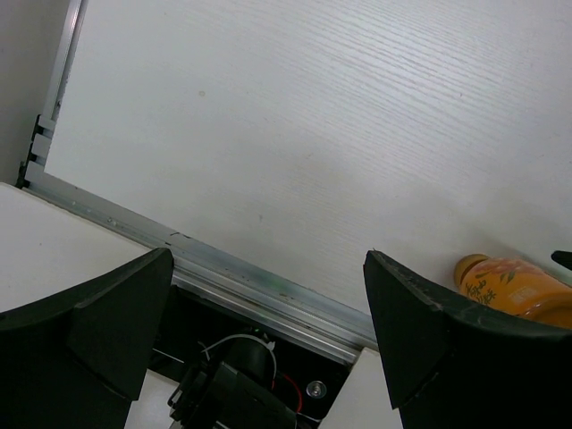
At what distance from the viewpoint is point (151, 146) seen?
1.053 feet

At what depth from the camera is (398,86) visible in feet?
0.949

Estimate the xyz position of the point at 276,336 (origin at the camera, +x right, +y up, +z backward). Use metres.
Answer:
(-0.003, -0.117, -0.345)

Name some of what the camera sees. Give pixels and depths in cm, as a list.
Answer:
- aluminium rail (232, 273): 34.3 cm
- orange-filled bottle (514, 286): 22.1 cm

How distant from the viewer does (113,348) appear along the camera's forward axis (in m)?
0.100

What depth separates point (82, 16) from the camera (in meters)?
0.312

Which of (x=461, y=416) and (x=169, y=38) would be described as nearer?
(x=461, y=416)

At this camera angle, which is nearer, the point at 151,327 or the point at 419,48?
the point at 151,327

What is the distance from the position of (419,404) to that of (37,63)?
395mm

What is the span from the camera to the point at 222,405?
22.1cm

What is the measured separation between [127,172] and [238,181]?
0.349 ft

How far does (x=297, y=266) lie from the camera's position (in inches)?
12.98

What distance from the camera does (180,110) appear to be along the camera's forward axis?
1.023ft

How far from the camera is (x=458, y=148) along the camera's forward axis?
0.294 meters

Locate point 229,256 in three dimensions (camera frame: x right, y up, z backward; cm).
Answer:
(-4.8, -3.8, -33.9)

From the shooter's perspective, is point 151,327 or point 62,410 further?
point 151,327

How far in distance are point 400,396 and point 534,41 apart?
303 millimetres

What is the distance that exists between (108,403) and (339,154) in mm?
255
